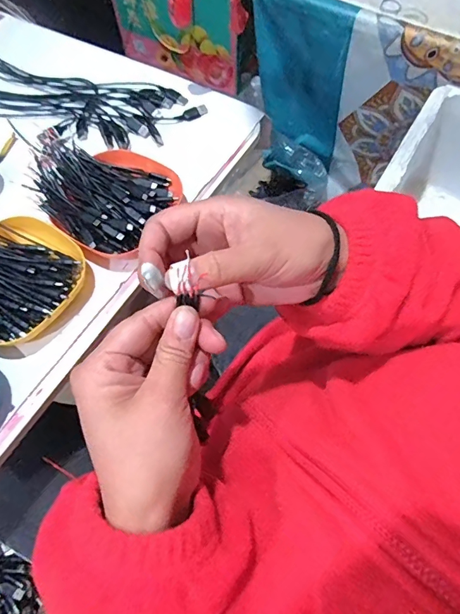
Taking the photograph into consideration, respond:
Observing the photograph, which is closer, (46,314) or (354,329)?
(354,329)

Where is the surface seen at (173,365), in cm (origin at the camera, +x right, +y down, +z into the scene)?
(-3.1, 3.2, 23.4)

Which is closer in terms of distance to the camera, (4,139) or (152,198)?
(152,198)

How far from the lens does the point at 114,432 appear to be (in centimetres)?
21.4

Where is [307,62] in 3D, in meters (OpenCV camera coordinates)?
(0.139, -0.441, 0.758)

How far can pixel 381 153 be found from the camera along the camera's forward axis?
2.766 feet

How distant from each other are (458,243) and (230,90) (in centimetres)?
82.9

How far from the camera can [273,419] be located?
0.340 m

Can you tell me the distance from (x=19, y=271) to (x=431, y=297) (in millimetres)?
388

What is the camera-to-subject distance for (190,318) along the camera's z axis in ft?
0.790

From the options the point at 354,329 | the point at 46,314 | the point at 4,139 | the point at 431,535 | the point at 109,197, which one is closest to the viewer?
the point at 431,535

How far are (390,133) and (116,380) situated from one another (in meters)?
0.761

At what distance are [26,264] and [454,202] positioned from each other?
2.462 feet

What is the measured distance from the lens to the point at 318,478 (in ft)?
0.872

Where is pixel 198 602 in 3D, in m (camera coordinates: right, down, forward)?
(-0.015, 0.143, 0.206)

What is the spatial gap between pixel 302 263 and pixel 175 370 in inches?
3.94

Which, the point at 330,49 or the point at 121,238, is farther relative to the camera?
the point at 330,49

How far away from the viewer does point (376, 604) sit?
7.66 inches

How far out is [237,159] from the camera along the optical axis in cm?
53.2

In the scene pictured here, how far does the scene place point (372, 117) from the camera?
777mm

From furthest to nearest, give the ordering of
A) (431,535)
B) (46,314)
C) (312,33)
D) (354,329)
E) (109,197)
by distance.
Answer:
(312,33), (109,197), (46,314), (354,329), (431,535)

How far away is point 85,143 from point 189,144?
5.58 inches

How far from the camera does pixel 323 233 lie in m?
0.267
